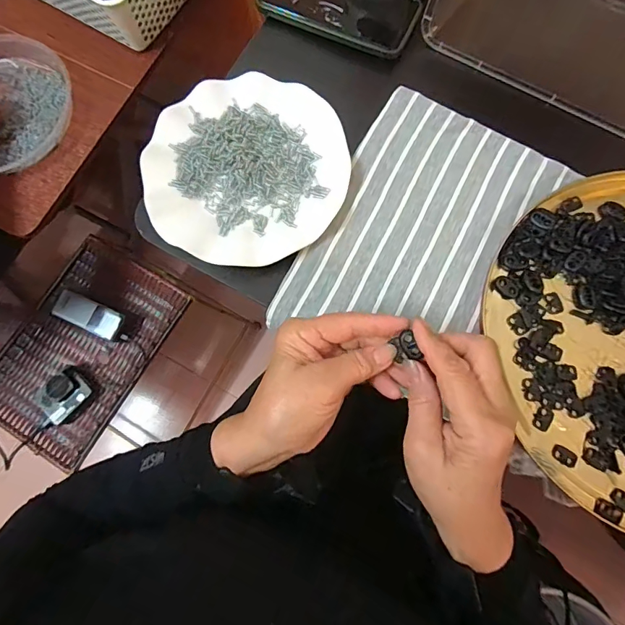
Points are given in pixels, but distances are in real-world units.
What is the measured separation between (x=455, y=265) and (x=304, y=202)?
0.15 m

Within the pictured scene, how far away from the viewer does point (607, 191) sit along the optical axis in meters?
0.38

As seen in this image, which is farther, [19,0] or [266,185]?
[19,0]

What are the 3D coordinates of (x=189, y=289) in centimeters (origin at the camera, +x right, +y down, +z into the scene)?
(-33.9, -7.1, 115.9)

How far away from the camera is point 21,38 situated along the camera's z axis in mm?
632

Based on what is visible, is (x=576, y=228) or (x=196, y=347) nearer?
(x=576, y=228)

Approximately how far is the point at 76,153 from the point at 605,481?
750 millimetres

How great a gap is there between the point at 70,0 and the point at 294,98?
20.06 inches

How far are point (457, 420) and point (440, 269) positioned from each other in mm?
149

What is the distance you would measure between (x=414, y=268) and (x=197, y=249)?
0.628 feet

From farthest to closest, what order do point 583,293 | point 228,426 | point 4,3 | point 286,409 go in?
1. point 4,3
2. point 583,293
3. point 228,426
4. point 286,409

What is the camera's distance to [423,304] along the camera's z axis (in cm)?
37.2

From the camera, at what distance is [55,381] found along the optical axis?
75.1 cm

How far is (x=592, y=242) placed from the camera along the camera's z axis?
36.3 centimetres

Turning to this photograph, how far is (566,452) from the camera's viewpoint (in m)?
0.35

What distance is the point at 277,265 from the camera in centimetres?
37.2

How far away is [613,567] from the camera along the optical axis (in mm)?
1089

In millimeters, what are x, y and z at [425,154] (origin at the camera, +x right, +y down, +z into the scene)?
(109, -154, 391)

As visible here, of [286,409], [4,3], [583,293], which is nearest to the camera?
[286,409]

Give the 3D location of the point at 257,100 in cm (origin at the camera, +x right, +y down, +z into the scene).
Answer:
(-5.3, -20.6, 38.2)

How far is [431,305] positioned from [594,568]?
1.11 meters

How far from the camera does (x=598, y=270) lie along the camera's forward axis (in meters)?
0.36

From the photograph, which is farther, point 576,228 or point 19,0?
point 19,0
